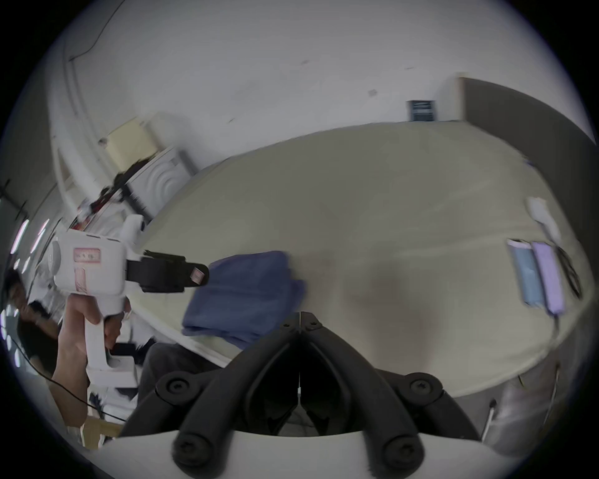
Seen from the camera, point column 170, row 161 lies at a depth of 41 inches.
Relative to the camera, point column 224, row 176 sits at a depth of 31 inches.
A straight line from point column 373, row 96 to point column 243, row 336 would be 48 inches long.
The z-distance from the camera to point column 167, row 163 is 40 inches.
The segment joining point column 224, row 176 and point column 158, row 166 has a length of 28 inches.
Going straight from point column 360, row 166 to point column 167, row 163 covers 53 inches.
